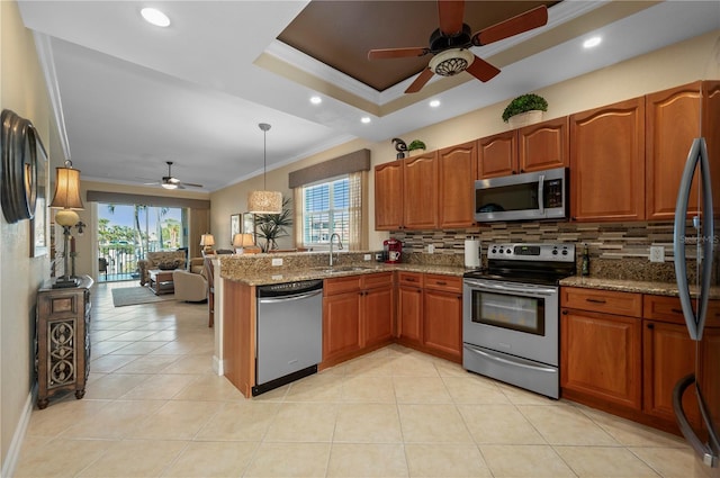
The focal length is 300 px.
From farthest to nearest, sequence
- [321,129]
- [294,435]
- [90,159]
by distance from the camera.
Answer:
1. [90,159]
2. [321,129]
3. [294,435]

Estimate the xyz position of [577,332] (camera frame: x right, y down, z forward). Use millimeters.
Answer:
(1571, 674, 2191)

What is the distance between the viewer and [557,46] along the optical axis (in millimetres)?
2252

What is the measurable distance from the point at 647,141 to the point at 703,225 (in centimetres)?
128

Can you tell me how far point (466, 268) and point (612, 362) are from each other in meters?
1.41

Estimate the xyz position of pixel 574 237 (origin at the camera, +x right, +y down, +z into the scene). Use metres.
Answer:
(1.87, -0.01, 2.65)

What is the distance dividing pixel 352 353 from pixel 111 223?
33.6ft

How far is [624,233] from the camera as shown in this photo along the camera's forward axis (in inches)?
94.3

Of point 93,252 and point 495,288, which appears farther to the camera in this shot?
point 93,252

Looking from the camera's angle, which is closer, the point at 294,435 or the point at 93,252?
the point at 294,435

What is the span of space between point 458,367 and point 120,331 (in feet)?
14.1

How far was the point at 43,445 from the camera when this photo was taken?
70.2 inches

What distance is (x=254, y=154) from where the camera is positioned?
601 centimetres

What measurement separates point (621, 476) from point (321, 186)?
16.6ft

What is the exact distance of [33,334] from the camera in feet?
7.27

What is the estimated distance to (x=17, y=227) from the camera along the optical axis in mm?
1806

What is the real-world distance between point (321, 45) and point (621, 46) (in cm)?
230

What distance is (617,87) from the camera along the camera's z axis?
2.47 metres

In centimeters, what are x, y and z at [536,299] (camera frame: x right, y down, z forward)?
(136, 47, 235)

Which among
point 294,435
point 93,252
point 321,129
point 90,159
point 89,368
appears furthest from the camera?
point 93,252

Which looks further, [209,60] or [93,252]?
[93,252]

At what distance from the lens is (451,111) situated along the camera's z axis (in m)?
3.42

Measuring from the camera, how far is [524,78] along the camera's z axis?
2.69 metres
